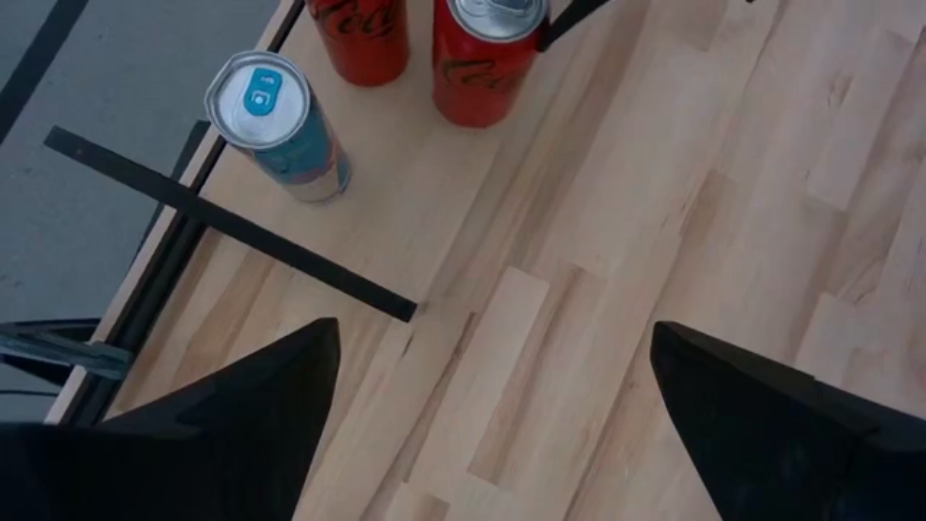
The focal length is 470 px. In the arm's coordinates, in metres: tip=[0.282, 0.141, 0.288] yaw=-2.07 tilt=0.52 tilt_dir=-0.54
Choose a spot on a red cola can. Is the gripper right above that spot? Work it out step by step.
Red cola can: at (362, 23)
Where the gripper would land: (472, 346)
Offset right in the image ~ -0.073 m
Offset up in the image ~ 0.198 m
Image right, in the arm's axes = (cos(yaw), sin(yaw)) = (cos(-2.07), sin(-2.07)) = (-0.479, -0.878)
Image up, in the arm's axes = (-sin(yaw), cos(yaw)) = (0.878, -0.479)
Move = offset right * image right + offset up * image up = -0.073 * (-0.479, -0.878) + 0.198 * (0.878, -0.479) = (0.209, -0.031) m
Goal = tip + move = (0.282, 0.141) + (0.209, -0.031) = (0.491, 0.110) m
Length of the move = sqrt(0.209**2 + (-0.031)**2) = 0.211 m
Lined up (within 0.02 m)? 0.211 >= 0.02, so no
